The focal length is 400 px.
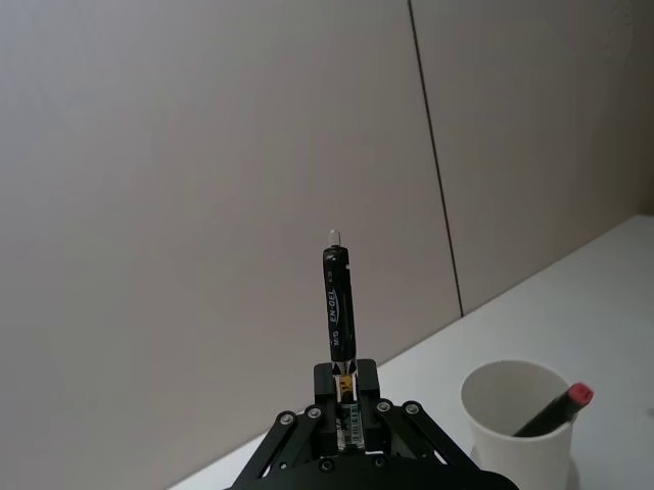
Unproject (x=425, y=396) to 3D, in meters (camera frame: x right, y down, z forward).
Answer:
(0.115, 0.187, 0.475)

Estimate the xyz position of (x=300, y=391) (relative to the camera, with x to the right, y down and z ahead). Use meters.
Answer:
(-0.034, 0.189, 0.497)

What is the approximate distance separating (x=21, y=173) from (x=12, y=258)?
72 millimetres

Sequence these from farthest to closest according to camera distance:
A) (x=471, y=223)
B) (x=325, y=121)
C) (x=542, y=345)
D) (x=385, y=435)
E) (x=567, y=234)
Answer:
(x=567, y=234) → (x=471, y=223) → (x=542, y=345) → (x=325, y=121) → (x=385, y=435)

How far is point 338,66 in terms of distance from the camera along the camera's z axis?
0.421 meters

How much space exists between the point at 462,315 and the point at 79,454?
49.9 cm

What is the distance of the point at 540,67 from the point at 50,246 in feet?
2.004

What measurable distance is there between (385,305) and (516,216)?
0.810ft

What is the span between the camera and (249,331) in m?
0.448

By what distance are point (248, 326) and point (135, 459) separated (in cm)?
18.2

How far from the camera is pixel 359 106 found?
17.42 inches

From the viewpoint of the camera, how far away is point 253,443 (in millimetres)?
475

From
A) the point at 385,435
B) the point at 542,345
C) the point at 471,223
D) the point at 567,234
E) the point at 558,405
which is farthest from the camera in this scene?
the point at 567,234

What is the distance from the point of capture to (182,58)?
1.165 feet

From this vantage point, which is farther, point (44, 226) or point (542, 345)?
point (542, 345)

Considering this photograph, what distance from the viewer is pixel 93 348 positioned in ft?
1.240

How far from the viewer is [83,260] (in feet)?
1.172

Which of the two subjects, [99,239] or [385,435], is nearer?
[385,435]

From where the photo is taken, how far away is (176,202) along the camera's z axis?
15.04 inches

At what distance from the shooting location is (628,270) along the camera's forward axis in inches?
23.52

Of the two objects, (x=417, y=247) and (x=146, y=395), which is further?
(x=417, y=247)

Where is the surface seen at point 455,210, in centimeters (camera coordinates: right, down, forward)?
(17.0, -3.8, 54.0)

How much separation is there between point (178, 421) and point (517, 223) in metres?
0.525
